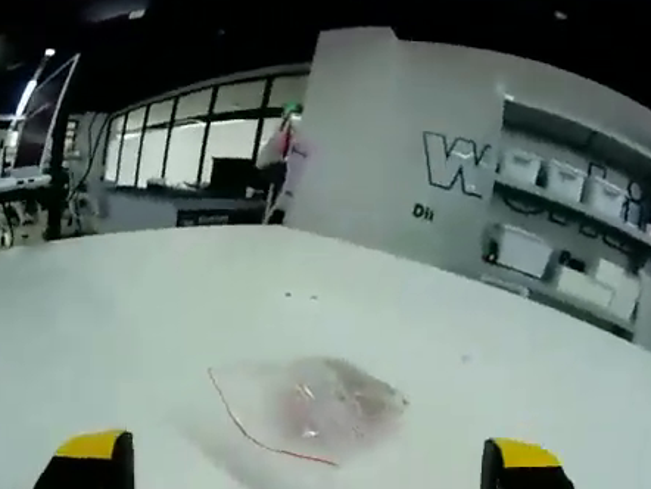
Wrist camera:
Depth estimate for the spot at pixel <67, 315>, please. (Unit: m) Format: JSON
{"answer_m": 0.22}
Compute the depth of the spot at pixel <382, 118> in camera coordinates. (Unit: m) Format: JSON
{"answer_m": 2.60}
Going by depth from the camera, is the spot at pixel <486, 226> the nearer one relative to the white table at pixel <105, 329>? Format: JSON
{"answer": false}
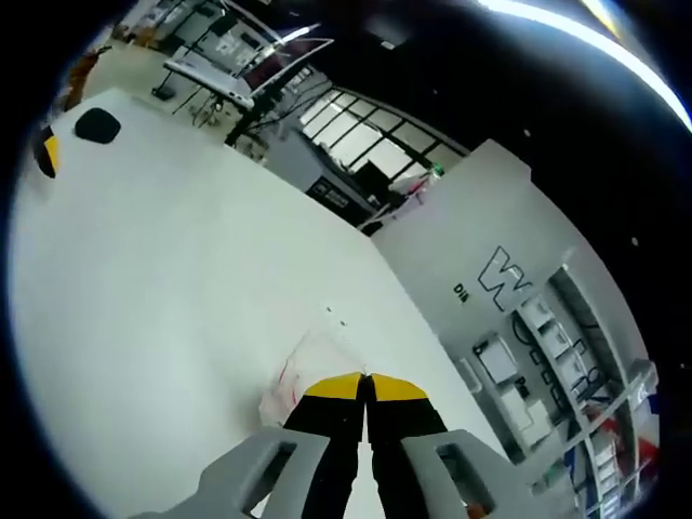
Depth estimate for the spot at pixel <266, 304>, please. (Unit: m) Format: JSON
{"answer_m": 0.27}
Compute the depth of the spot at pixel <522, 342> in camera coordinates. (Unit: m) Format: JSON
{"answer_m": 1.97}
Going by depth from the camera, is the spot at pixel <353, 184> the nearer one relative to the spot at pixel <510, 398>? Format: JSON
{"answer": false}
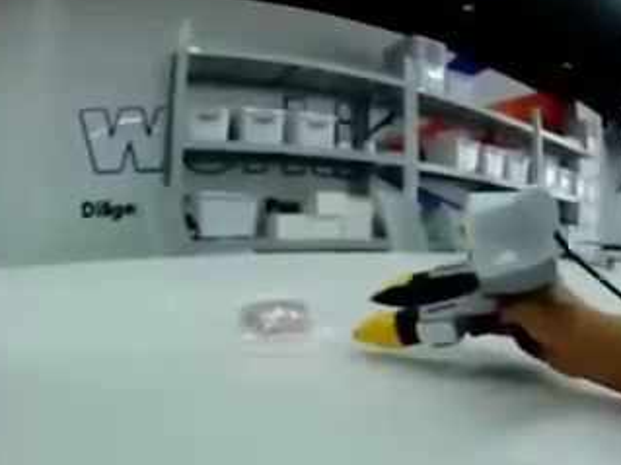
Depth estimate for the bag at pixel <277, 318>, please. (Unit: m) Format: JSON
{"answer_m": 0.41}
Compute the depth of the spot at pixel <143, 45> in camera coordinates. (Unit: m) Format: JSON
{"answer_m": 2.64}
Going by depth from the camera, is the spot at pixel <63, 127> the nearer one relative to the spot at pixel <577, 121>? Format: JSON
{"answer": true}
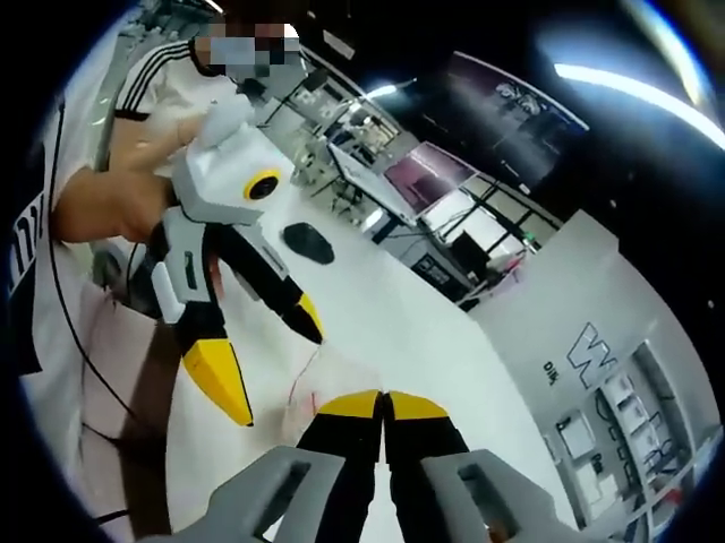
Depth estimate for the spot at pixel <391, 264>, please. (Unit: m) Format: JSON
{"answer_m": 0.72}
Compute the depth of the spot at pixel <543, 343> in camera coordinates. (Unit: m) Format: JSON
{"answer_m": 2.20}
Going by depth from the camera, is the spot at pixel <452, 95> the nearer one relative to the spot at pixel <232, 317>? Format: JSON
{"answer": false}
